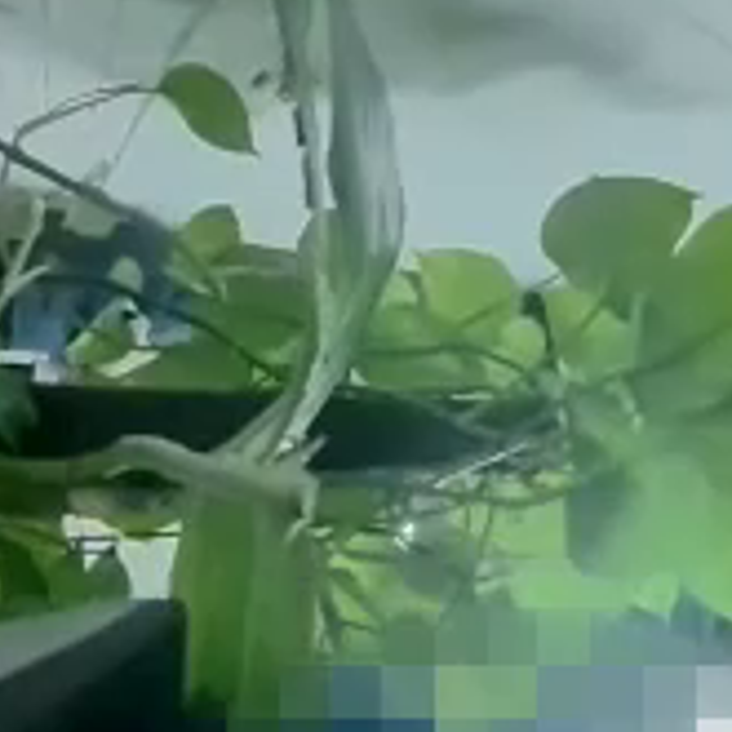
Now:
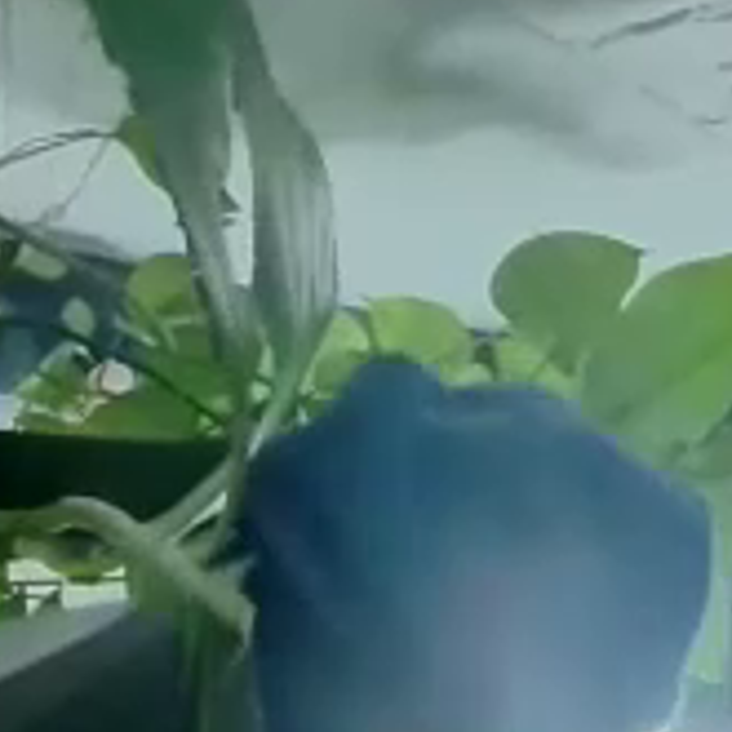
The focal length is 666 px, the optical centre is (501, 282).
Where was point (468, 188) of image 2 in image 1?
[513, 135]
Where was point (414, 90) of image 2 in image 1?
[462, 31]
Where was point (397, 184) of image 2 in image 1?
[443, 132]
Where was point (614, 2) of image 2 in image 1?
out of view
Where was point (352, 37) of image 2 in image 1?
out of view
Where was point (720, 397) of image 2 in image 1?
out of view
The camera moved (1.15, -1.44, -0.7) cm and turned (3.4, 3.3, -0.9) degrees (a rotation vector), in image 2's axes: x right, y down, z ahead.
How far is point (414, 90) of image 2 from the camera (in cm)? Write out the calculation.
Match in image 1: (462, 31)
Lens distortion: too large to triangulate
Depth by eye: about 52.2 cm
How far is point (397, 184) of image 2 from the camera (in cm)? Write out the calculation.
Match in image 1: (443, 132)
Lens distortion: small
Corrected for the turn = (443, 132) rotated by (-3.4, -3.3, 0.9) degrees = (407, 171)
Shift in y = 171 - 184 = -13 px
Pixels from centre = 171 - 282 = -111 px
Depth = (focal length * move down - pixels from centre * move ahead) / shift = (666 * (-1.44) - (-111) * (-0.7)) / (-13) = (-959.04 - 77.7) / (-13) = -1036.74 / (-13) = 79.7 cm
